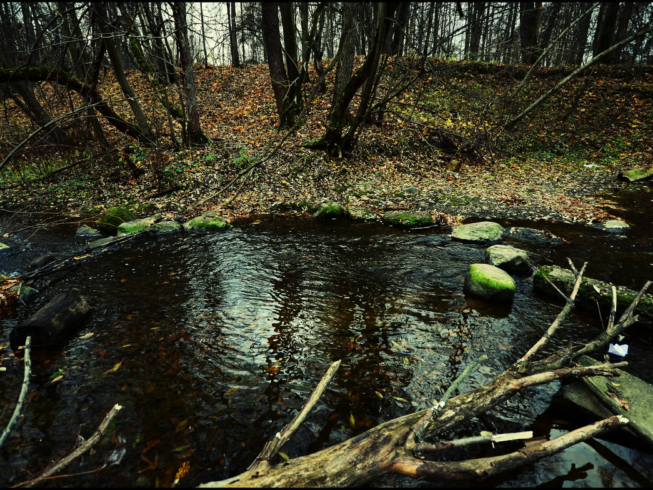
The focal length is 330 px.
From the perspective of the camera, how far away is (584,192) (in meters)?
10.4

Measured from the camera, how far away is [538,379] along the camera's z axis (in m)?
3.03

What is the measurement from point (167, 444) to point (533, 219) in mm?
9038

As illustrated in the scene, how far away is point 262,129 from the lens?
13672mm

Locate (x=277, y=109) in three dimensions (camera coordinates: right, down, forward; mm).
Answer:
(-2053, -5654, 13722)

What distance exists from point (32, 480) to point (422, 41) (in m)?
9.54

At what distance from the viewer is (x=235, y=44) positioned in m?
19.5

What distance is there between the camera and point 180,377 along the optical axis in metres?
3.54

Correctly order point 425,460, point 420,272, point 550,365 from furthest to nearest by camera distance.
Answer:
point 420,272
point 550,365
point 425,460

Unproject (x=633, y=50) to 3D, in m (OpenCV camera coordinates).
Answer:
(19.28, -12.23, 21.74)

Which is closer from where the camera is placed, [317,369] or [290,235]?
[317,369]

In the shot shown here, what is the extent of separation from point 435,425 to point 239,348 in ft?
7.93

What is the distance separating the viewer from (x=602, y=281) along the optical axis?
512 centimetres

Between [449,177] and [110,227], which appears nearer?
[110,227]

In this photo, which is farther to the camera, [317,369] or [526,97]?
[526,97]

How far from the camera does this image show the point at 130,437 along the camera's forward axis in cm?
282

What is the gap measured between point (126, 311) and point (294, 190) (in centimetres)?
652

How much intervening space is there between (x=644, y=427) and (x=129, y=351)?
201 inches

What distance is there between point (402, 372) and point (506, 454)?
121 cm

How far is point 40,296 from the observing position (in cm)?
510

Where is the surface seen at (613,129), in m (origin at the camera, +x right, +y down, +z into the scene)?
(12.72, -5.16, 15.31)

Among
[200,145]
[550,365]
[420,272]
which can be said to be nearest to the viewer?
[550,365]

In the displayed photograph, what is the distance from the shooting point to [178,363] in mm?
3749
